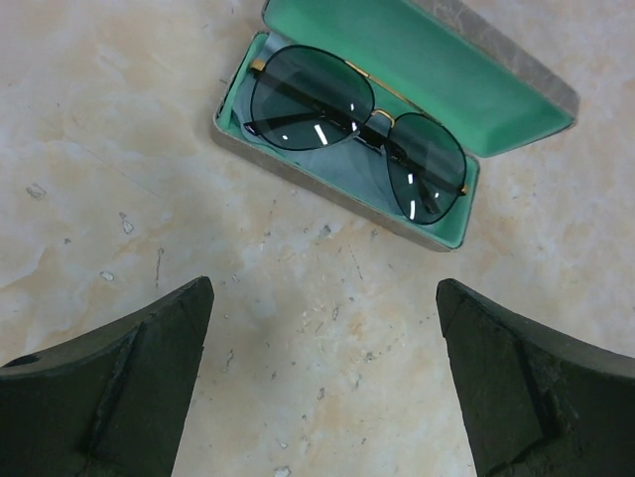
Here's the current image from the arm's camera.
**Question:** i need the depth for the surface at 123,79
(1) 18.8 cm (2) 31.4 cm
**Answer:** 1

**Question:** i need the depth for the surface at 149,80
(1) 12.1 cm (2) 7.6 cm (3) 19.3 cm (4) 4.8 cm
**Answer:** 3

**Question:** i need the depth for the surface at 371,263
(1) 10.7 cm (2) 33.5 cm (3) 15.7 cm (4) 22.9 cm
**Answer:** 4

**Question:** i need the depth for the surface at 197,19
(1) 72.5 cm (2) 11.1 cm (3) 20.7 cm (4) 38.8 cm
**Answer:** 3

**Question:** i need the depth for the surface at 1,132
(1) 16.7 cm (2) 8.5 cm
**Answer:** 1

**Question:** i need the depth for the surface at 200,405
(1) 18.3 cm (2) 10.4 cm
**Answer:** 1

